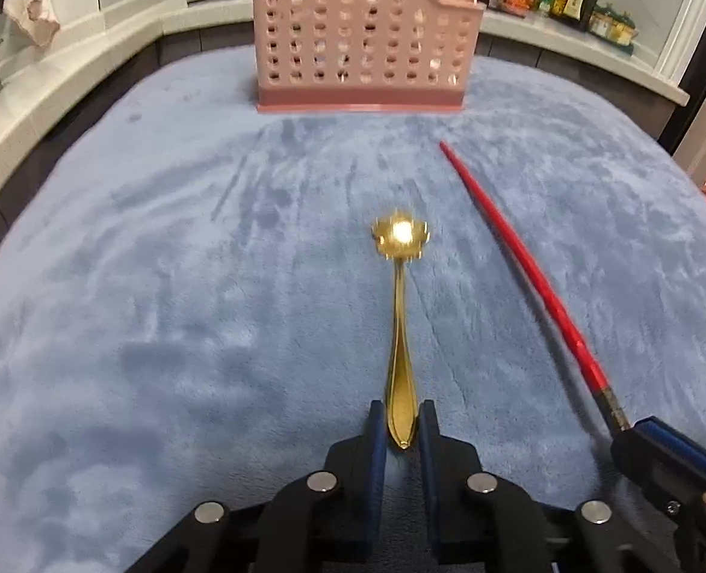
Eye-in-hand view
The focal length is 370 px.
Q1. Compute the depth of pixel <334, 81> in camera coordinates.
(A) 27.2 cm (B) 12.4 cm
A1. (A) 27.2 cm

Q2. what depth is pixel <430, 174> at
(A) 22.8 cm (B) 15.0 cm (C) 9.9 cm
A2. (A) 22.8 cm

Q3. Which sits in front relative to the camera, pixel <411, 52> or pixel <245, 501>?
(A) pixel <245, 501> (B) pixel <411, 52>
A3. (A) pixel <245, 501>

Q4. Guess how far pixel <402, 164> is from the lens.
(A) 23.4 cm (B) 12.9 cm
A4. (A) 23.4 cm

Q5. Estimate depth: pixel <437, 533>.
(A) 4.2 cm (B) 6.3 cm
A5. (B) 6.3 cm

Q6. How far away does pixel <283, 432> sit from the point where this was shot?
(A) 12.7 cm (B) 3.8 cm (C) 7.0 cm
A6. (A) 12.7 cm

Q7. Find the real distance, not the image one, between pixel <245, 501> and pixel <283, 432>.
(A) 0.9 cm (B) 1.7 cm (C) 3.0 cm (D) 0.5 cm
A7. (C) 3.0 cm

